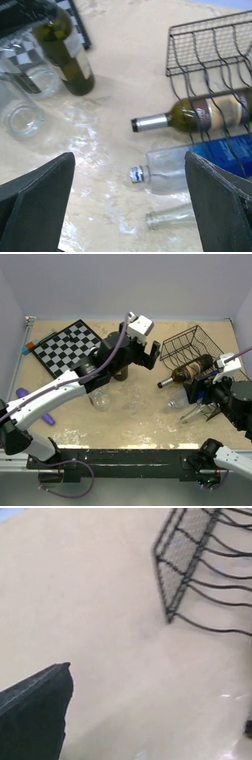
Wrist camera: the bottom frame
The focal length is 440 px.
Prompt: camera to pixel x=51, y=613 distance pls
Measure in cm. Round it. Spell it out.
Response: Fifty-six centimetres

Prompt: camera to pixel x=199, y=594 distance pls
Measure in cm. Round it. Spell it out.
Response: Fifty-three centimetres

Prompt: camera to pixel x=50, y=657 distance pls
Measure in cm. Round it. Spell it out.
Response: Fifty-three centimetres

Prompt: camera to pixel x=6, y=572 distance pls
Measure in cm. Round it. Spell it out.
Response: Fifty-nine centimetres

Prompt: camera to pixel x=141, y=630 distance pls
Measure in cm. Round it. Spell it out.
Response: Fifty-three centimetres

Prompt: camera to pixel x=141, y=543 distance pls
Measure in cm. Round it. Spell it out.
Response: Fifty-nine centimetres

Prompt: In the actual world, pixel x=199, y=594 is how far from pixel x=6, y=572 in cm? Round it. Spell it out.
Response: Twenty-five centimetres

